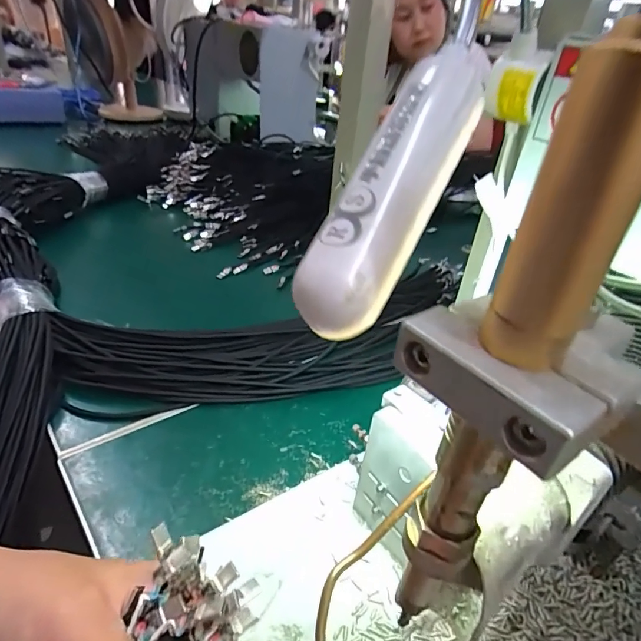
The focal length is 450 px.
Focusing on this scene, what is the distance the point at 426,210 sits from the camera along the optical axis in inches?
4.64

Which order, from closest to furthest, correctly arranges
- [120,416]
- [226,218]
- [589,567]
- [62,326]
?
[589,567], [120,416], [62,326], [226,218]

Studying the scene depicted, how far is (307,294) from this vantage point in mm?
112

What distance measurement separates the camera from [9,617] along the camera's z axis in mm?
161

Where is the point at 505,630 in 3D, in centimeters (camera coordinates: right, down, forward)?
(9.8, 16.3, 23.7)

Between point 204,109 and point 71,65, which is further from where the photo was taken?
point 71,65

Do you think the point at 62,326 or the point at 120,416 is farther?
the point at 62,326

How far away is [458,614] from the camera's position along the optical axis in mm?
171

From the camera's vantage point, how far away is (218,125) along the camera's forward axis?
1.097 m

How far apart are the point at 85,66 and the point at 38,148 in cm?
37.4

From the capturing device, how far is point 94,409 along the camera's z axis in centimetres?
36.0

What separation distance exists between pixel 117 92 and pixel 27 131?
0.309 meters

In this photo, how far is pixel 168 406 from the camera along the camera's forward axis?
0.368m

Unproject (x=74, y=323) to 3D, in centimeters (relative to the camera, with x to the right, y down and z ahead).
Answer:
(-21.9, 0.2, 40.3)

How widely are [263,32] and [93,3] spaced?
639 mm

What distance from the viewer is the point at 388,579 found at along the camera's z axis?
0.255 m

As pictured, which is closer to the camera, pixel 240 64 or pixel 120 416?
pixel 120 416

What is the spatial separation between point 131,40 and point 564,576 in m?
1.556

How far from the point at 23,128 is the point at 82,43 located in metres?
0.328

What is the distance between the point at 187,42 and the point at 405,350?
4.337ft

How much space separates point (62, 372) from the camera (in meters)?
0.377

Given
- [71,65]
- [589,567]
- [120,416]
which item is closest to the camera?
[589,567]

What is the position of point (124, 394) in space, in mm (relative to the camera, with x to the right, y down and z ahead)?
(-159, 60, 368)
